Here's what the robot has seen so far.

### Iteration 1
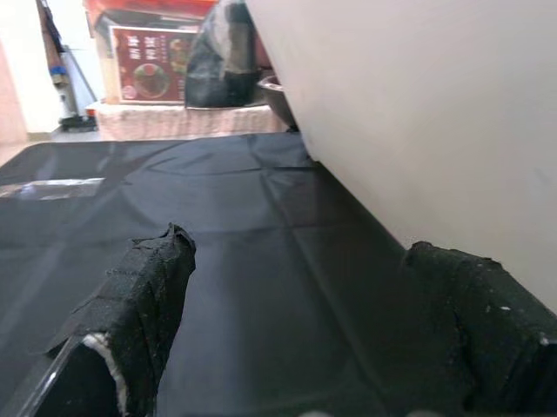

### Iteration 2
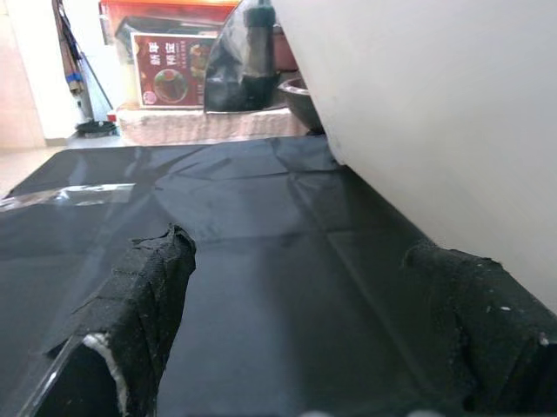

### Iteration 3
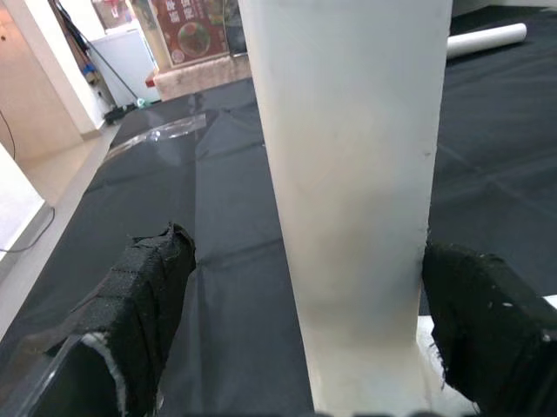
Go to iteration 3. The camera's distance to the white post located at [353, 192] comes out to eight centimetres.
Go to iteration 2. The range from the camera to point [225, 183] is forty-nine centimetres.
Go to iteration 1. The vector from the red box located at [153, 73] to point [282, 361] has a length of ninety-three centimetres.
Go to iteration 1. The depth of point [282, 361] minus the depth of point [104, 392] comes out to sixteen centimetres.
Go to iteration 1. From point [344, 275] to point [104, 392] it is twenty-six centimetres.
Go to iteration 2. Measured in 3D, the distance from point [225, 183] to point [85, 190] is eighteen centimetres.
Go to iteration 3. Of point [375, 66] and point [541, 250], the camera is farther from point [541, 250].
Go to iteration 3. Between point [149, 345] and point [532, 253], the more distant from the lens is point [532, 253].
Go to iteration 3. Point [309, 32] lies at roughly six centimetres from the camera.
